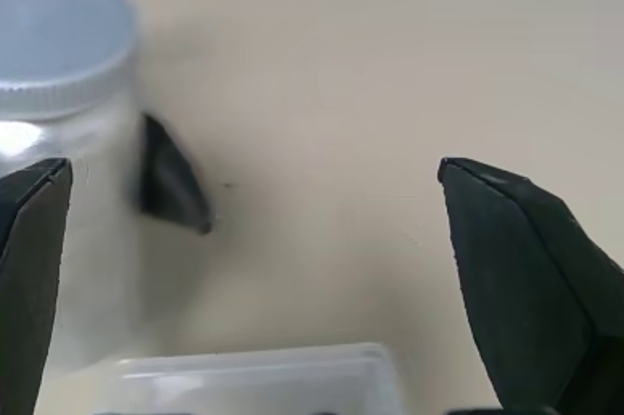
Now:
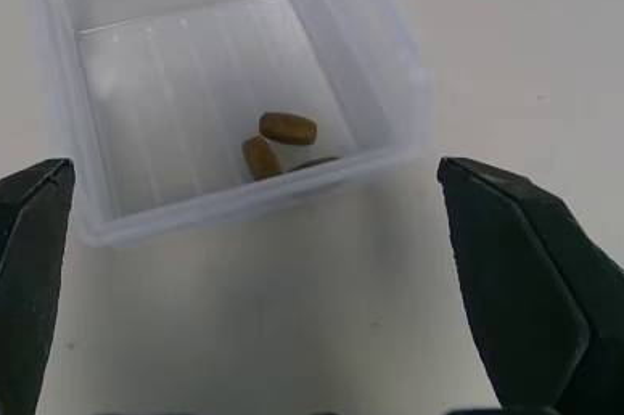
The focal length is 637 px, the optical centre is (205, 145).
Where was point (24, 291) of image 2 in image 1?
on the gripper
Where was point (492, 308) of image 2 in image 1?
on the gripper
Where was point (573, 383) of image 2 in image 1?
on the gripper
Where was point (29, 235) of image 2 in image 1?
on the gripper
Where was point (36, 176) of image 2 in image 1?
on the gripper
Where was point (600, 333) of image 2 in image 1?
on the gripper
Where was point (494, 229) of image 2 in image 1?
on the gripper
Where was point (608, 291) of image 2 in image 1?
on the gripper
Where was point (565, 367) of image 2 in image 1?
on the gripper
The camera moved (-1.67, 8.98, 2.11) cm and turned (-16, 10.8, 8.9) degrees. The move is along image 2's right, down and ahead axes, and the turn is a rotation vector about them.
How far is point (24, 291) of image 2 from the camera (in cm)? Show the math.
In image 1: it moves with the camera, so can't triangulate
Depth: about 9.5 cm
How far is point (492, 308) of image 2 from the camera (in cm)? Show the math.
In image 1: it moves with the camera, so can't triangulate
Depth: about 10.2 cm
